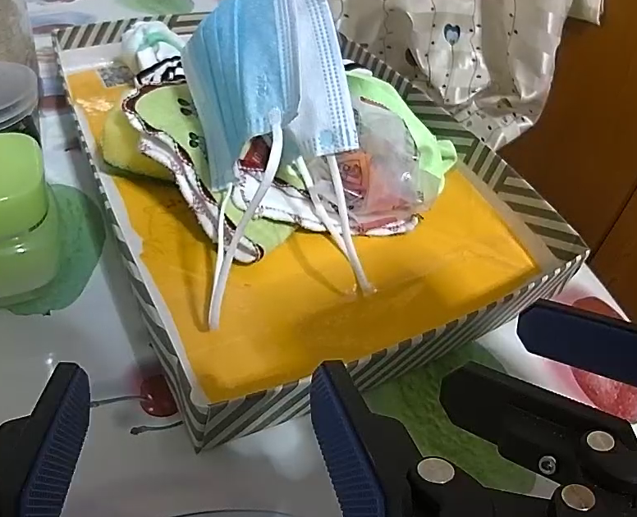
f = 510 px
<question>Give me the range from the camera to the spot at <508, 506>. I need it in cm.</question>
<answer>7.9 centimetres.</answer>
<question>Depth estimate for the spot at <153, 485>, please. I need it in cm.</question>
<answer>15.5 centimetres.</answer>
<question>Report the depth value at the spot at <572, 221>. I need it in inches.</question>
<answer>38.2 inches.</answer>
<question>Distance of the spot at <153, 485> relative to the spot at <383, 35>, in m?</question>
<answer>0.743 metres.</answer>
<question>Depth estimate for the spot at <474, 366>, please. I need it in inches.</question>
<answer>5.0 inches.</answer>
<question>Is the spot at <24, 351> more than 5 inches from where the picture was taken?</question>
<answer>Yes.</answer>
